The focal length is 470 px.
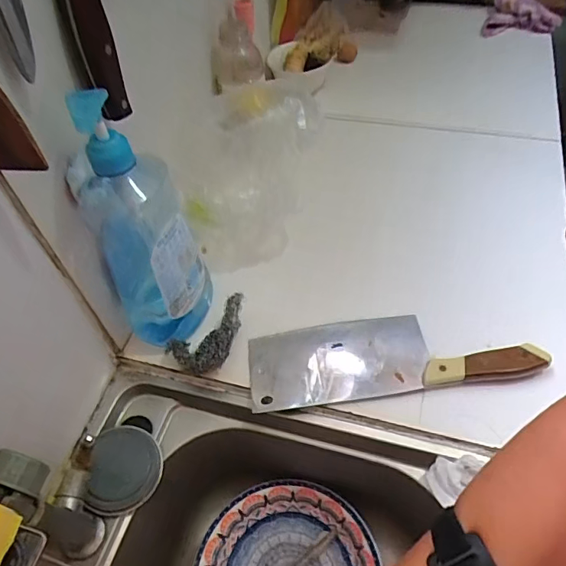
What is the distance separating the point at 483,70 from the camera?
1032 millimetres

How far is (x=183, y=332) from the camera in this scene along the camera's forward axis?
56.8 centimetres

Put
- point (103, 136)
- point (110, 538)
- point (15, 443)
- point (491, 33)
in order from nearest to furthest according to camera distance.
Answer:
point (103, 136) → point (15, 443) → point (110, 538) → point (491, 33)

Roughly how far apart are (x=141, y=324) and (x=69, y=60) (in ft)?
0.84

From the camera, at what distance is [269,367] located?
510 mm

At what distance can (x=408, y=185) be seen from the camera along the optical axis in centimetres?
73.6

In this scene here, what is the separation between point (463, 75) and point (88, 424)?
1.02 meters

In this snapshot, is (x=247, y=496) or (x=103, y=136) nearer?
(x=103, y=136)

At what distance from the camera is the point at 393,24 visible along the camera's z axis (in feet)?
3.18

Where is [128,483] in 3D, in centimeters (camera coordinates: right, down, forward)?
(-15.3, 20.0, 46.8)

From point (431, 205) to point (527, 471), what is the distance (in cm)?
56.1

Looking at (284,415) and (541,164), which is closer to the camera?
(284,415)

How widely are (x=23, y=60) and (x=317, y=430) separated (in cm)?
40.6

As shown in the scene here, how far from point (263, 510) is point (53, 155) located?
0.45 m

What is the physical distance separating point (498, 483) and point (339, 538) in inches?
12.82

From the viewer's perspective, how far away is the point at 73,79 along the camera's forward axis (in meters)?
0.38

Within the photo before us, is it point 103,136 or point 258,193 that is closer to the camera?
point 103,136

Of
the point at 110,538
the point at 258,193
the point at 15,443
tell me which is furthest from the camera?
the point at 258,193

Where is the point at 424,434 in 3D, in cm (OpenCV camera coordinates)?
(13.9, 14.8, 46.0)

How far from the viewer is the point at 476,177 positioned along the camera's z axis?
2.457ft

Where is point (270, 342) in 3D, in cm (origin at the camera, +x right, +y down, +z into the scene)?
(-1.4, 6.6, 52.8)

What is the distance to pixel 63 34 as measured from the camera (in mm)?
360

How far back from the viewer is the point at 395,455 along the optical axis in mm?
468
